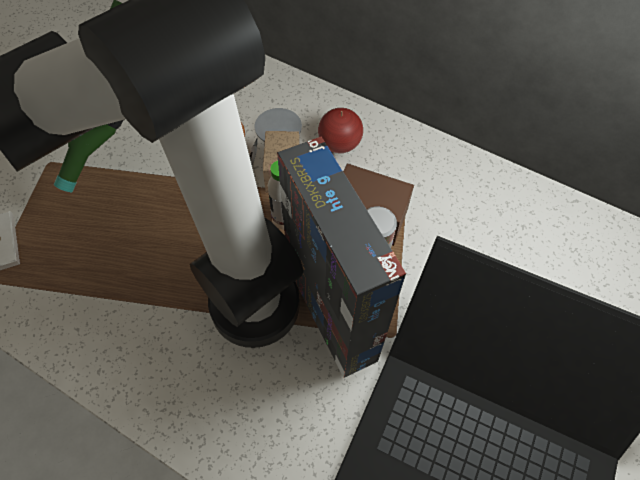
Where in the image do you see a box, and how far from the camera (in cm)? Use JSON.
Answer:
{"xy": [338, 256], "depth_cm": 57.1}

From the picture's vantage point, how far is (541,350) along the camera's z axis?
714 millimetres

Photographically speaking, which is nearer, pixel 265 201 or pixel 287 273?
pixel 287 273

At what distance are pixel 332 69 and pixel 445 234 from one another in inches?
22.75

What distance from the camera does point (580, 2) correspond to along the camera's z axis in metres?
0.88

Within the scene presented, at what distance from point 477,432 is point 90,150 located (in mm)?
716

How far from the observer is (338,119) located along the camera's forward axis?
0.95 metres

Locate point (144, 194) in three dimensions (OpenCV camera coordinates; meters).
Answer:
(-0.308, -0.080, 0.961)

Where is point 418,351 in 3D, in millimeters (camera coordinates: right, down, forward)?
(141, 160, 784)

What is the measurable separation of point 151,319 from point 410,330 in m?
0.39

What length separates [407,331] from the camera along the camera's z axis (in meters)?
0.78

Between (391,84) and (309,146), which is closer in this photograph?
(309,146)

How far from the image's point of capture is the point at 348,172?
89.6cm

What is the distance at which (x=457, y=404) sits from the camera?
30.30 inches

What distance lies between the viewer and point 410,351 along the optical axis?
789mm

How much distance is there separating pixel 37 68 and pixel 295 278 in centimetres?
39.3

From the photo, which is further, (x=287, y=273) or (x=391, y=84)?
(x=391, y=84)

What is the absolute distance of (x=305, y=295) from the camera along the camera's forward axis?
32.85 inches
